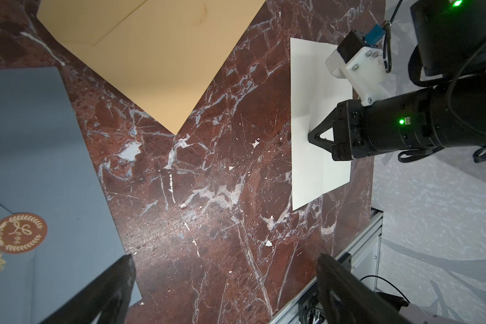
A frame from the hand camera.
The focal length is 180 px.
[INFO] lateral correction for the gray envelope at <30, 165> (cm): left 14.8
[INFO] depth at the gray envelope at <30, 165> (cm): 13.8
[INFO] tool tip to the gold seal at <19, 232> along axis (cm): 3.9
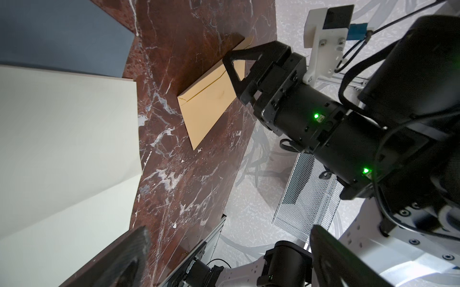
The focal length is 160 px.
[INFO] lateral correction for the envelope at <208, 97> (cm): left 3.6
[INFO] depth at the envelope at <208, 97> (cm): 28.7
